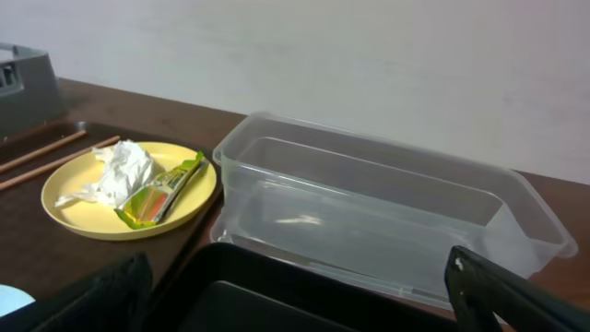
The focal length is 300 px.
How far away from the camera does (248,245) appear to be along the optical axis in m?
0.318

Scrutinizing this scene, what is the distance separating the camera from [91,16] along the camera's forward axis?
1.950ft

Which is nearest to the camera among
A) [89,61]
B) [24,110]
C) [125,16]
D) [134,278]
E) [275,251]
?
[134,278]

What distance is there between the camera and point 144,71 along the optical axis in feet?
2.066

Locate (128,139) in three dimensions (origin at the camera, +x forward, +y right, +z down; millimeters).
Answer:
(465, -256, -39)

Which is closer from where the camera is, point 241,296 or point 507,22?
point 241,296

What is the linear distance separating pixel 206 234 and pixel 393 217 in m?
0.194

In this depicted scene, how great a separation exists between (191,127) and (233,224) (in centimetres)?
28.3

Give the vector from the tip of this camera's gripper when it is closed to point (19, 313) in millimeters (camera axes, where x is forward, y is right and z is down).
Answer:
(-33, -56, -4)

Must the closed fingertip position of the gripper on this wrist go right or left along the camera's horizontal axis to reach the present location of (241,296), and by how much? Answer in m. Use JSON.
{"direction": "left", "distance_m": 0.046}

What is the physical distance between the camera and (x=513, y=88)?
511mm

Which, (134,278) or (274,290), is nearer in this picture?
(134,278)

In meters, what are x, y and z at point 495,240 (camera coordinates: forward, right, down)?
(0.251, 0.172, 0.064)

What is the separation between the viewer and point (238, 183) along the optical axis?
290 millimetres

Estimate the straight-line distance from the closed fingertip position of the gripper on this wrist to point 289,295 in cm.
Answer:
19.0

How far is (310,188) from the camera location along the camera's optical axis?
0.271 m

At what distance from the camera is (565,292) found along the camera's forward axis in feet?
1.070

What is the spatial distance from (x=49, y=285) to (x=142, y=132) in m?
0.306

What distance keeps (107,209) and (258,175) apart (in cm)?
18.9

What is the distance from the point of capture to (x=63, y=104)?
1.722 feet

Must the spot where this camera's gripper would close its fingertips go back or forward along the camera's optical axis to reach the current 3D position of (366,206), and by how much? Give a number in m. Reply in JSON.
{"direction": "forward", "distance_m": 0.172}

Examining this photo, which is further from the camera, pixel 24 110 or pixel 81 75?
pixel 81 75

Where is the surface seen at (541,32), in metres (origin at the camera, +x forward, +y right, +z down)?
(0.467, 0.393, -0.208)

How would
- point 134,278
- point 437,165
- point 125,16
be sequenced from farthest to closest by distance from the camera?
point 125,16, point 437,165, point 134,278

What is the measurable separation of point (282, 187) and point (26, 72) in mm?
460

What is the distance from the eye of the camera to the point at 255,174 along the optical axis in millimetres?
275

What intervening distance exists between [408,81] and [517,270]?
37.1 centimetres
